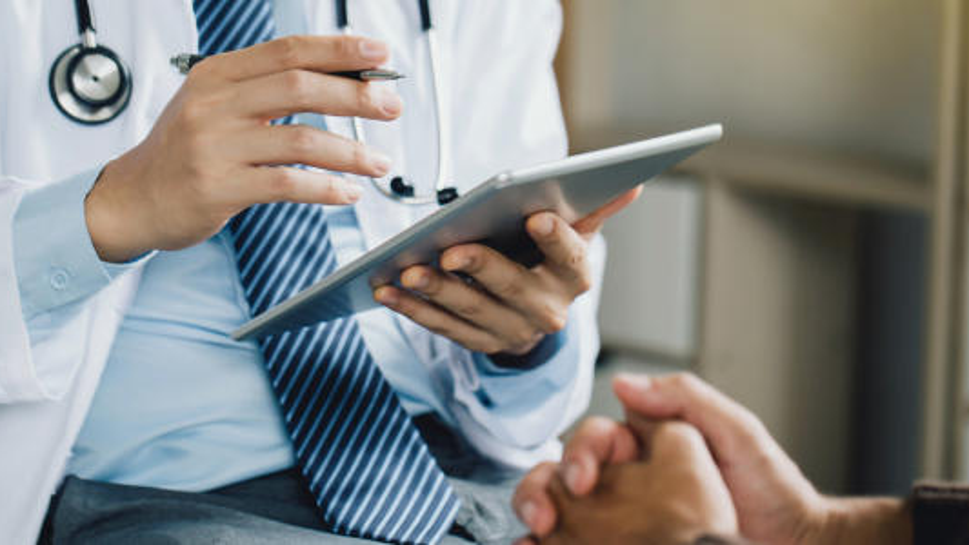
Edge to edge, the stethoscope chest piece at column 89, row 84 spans 2 inches.
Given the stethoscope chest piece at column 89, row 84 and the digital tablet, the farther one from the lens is the stethoscope chest piece.
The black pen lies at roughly 26 inches from the camera.
